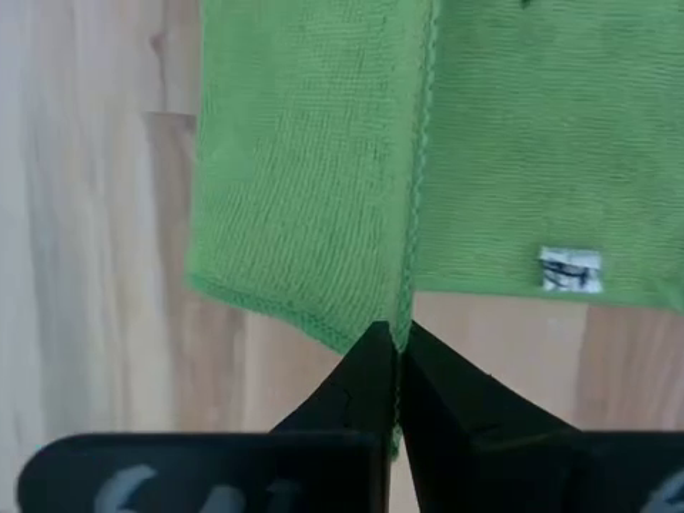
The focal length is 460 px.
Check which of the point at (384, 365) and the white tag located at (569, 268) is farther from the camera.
the white tag located at (569, 268)
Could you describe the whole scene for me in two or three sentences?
A black gripper is pinching the edge of a green cloth above a surface with a light wood pattern. Part of the cloth hangs or folds to the left, while more green cloth lies flat on the right with a small white label bearing dark markings. The view is slightly blurry and looks down from above.
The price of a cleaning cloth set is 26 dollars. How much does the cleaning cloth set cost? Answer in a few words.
26 dollars
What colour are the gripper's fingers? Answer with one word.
Black
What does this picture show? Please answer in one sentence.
It shows a black gripper holding the edge of a green cloth over a wood-patterned surface.
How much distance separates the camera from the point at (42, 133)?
17 centimeters
